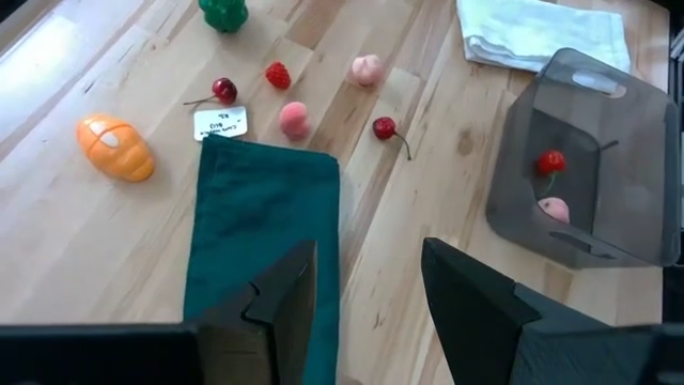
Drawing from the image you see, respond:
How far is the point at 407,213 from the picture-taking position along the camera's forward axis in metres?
0.344

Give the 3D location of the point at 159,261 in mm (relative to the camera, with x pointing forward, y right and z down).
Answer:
(286, -153, 54)

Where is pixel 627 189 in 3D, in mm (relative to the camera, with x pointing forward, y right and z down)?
(381, 316, -7)

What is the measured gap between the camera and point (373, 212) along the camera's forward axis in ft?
1.106

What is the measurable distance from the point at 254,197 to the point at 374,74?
0.185 meters

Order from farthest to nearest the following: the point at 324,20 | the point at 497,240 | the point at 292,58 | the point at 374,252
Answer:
1. the point at 324,20
2. the point at 292,58
3. the point at 497,240
4. the point at 374,252

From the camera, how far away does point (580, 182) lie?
1.298ft

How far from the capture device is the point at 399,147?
36.9cm

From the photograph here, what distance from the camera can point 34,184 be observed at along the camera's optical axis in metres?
0.289

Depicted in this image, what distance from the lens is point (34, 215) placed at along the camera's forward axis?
28.0 cm

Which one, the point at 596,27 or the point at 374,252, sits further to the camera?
the point at 596,27

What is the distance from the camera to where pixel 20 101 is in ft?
1.019

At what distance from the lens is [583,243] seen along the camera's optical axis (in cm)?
29.4

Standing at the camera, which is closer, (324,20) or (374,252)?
(374,252)

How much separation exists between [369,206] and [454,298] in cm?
25.7

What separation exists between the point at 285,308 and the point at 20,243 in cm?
32.0

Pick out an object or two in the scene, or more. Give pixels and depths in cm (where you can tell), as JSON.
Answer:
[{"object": "dark green cloth", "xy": [262, 231], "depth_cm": 30.0}, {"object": "folded white towel", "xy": [540, 31], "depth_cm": 46.2}, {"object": "white tag", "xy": [219, 124], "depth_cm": 33.7}, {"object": "orange fruit", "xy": [115, 147], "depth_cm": 28.2}, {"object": "clear tupperware", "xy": [631, 203]}, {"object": "strawberry", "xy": [277, 74], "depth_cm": 35.3}]

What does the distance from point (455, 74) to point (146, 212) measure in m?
0.369
